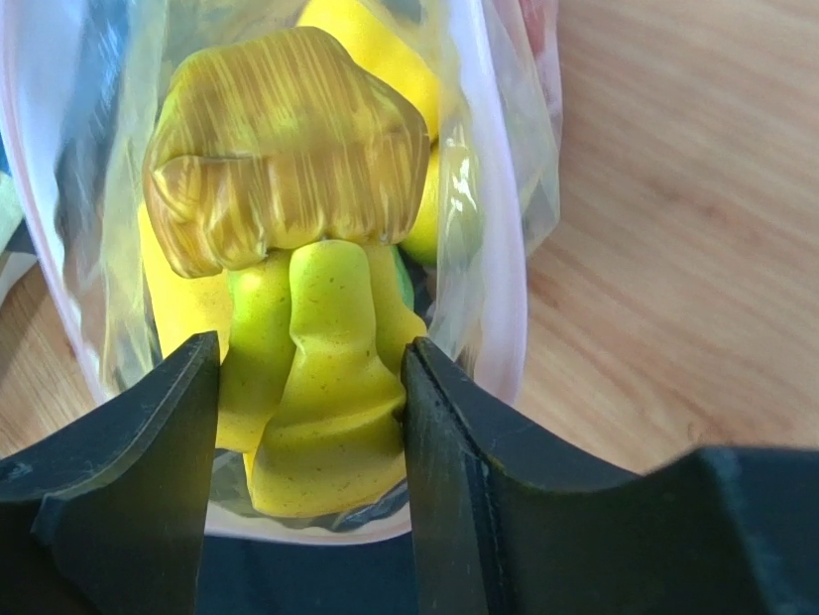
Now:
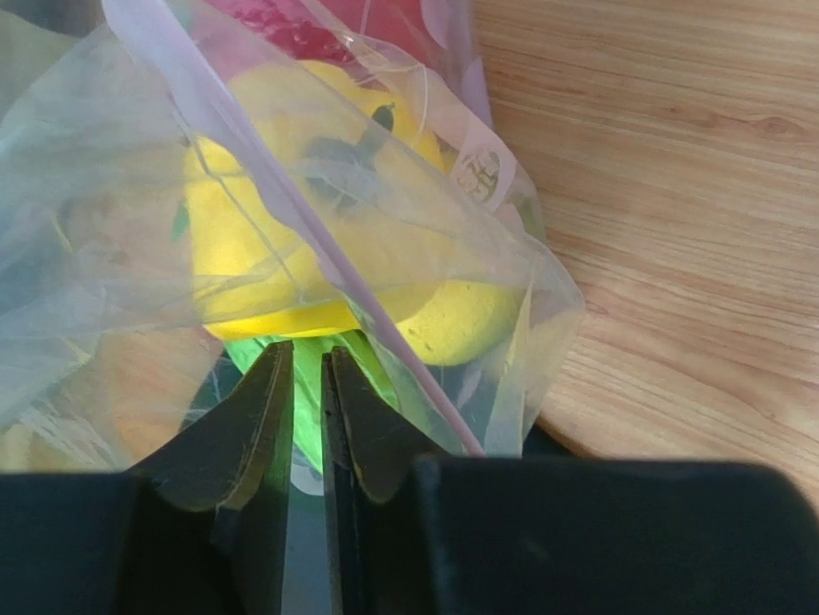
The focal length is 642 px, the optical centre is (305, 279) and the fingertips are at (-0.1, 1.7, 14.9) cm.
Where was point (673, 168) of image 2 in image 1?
[641, 220]
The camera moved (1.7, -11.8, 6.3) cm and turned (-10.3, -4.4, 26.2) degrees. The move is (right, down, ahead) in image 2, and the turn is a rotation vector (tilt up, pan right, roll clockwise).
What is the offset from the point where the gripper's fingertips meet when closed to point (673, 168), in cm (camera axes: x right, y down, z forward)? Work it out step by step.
In image 1: (641, 220)
Lens distortion: small
With the camera's turn undone = (641, 220) rotated by (10.3, 4.4, -26.2) degrees = (631, -72)
Shift in y = -72 − 168 = -240 px
Pixels from centre = -72 − 279 = -351 px
Depth = (focal length × move down − pixels from centre × move ahead) ÷ shift = (642 × (-11.8) − (-351) × 6.3) ÷ (-240) = (-7575.6 − (-2211.3)) ÷ (-240) = -5364.3 ÷ (-240) = 22.4 cm
Right of the camera ≈ 13.0 cm
Down from the camera ≈ -3.9 cm
Offset = (right, down, depth) − fingertips = (13.0, -3.9, 22.4) − (-0.1, 1.7, 14.9) = (13.1, -5.6, 7.5) cm
Between the fingers? no
